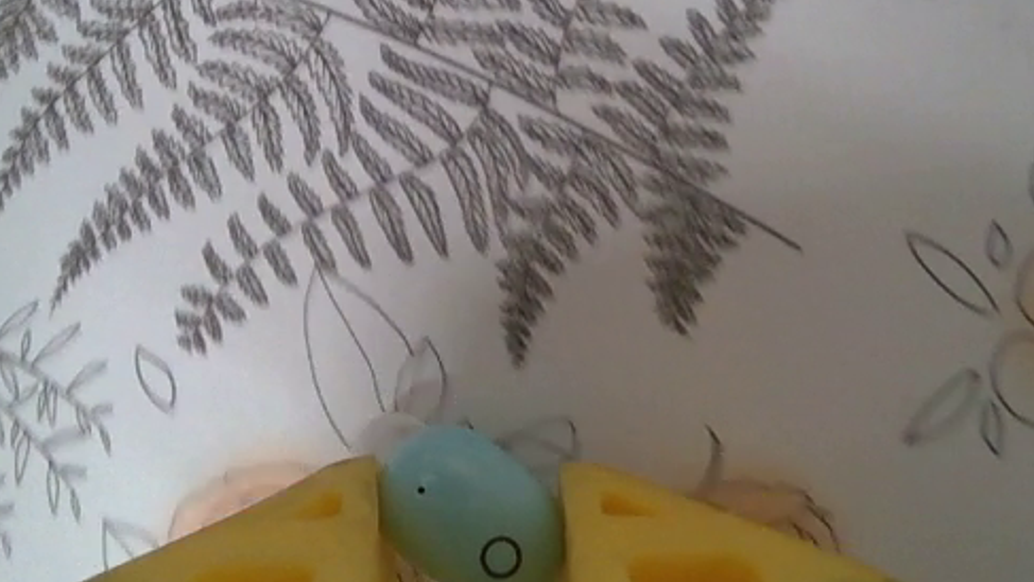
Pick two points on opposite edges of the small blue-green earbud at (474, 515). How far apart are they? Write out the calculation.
Actual size: about 1.5 cm
Endpoints: (428, 574), (516, 463)
Size in the image = sqrt((516 - 428)^2 + (574 - 463)^2) = 142 px
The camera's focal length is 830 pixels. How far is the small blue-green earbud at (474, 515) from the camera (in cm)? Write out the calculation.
Distance = focal length * actual size / size in the image = 830 * 1.5 / 142 = 8.8 cm
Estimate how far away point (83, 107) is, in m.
0.121
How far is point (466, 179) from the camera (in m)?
0.104
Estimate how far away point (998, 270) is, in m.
0.087
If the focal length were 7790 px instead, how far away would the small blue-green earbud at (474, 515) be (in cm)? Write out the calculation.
Distance = focal length * actual size / size in the image = 7790 * 1.5 / 142 = 82.3 cm
